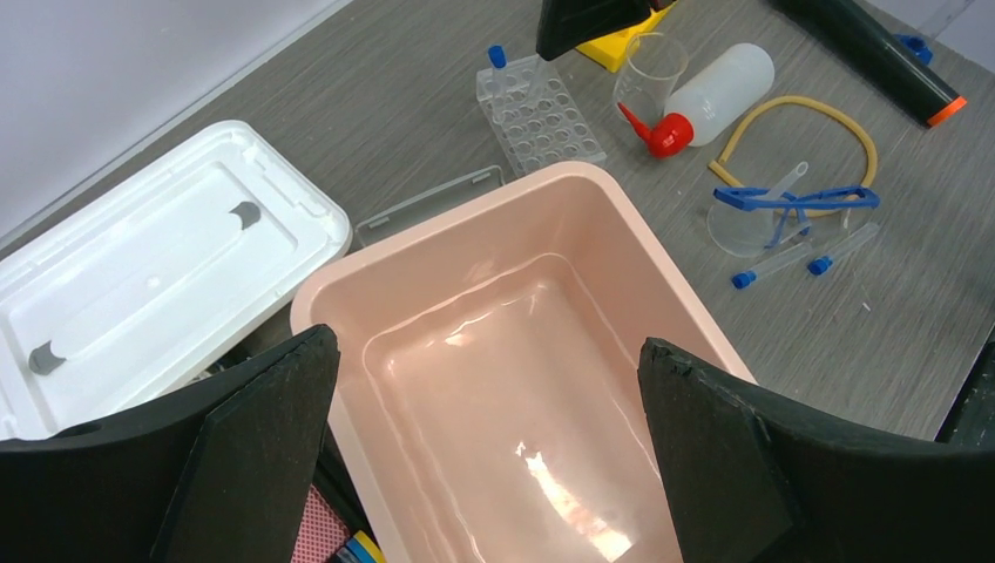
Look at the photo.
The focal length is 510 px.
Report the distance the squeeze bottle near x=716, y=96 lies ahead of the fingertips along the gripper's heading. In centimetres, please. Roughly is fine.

35cm.

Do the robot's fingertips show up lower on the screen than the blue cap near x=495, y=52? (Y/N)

Y.

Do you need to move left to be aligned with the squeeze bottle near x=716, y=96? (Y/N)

N.

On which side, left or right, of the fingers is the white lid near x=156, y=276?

Left.

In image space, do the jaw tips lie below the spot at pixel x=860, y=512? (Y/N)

N.

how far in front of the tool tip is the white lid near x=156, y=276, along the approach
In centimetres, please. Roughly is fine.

19cm.

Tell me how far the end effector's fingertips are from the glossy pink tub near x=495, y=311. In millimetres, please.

285mm.

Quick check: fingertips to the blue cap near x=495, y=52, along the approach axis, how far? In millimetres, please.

419mm.

